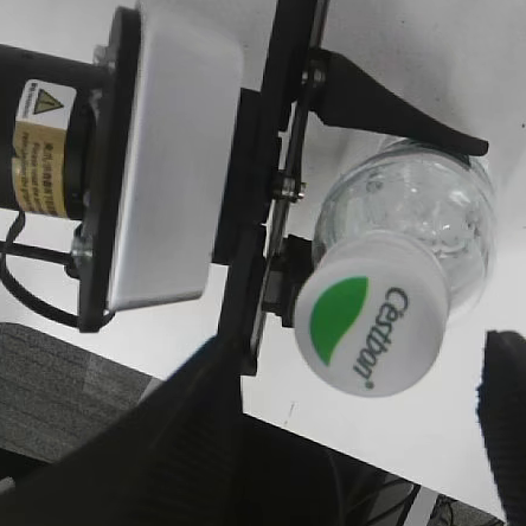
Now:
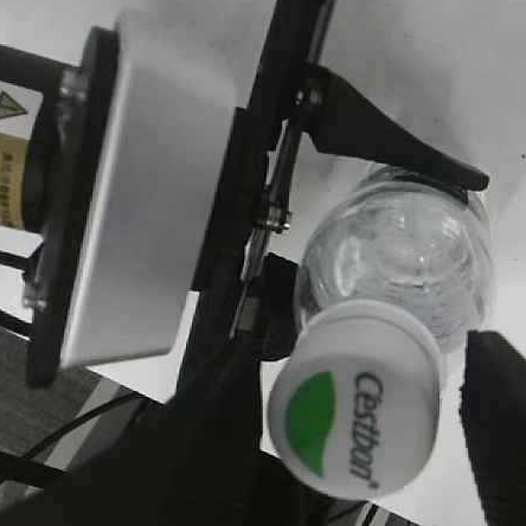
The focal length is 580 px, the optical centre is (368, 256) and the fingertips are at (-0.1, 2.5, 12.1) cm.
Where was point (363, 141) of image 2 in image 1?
[366, 113]
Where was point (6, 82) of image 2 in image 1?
[43, 81]
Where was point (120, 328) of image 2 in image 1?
[158, 272]
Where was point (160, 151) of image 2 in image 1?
[182, 106]
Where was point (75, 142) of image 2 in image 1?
[107, 110]
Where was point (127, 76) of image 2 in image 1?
[149, 42]
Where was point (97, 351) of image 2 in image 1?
[140, 292]
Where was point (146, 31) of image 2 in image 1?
[163, 6]
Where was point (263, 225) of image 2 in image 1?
[279, 196]
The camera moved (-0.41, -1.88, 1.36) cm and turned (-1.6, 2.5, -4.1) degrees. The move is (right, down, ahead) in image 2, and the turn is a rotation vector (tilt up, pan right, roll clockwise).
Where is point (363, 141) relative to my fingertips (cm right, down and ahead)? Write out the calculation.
Match in image 1: (366, 113)
Lens distortion: small
With the camera's turn undone = (366, 113) rotated by (1.6, -2.5, 4.1) degrees = (351, 95)
Disparity in y = 95 − 141 = -46 px
Pixels from centre = 95 − 256 = -161 px
Depth = (focal length × move down − pixels from centre × move ahead) ÷ disparity = (580 × (-1.88) − (-161) × 1.36) ÷ (-46) = (-1090.4 − (-218.96)) ÷ (-46) = -871.44 ÷ (-46) = 18.9 cm
Right of the camera = (x − centre x) × depth ÷ focal length = (363 − 368) × 18.9 ÷ 580 = -0.2 cm
Down from the camera = (y − centre y) × depth ÷ focal length = (141 − 256) × 18.9 ÷ 580 = -3.7 cm
From the fingertips = (right, down, depth) − fingertips = (-0.2, -3.7, 18.9) − (-0.1, 2.5, 12.1) = (-0.1, -6.2, 6.8) cm
Would closing now pinch that exact spot? no
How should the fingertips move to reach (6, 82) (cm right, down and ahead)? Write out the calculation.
Match in image 1: (43, 81)
Lens distortion: small
With the camera's turn undone = (43, 81) rotated by (1.6, -2.5, 4.1) degrees = (20, 34)
Disparity in y = 34 − 82 = -48 px
Pixels from centre = 34 − 256 = -222 px
Depth = (focal length × move down − pixels from centre × move ahead) ÷ disparity = (580 × (-1.88) − (-222) × 1.36) ÷ (-48) = (-1090.4 − (-301.92)) ÷ (-48) = -788.48 ÷ (-48) = 16.4 cm
Right of the camera = (x − centre x) × depth ÷ focal length = (6 − 368) × 16.4 ÷ 580 = -10.2 cm
Down from the camera = (y − centre y) × depth ÷ focal length = (82 − 256) × 16.4 ÷ 580 = -4.9 cm
From the fingertips = (right, down, depth) − fingertips = (-10.2, -4.9, 16.4) − (-0.1, 2.5, 12.1) = (-10.1, -7.4, 4.3) cm
Would closing now pinch that exact spot? no
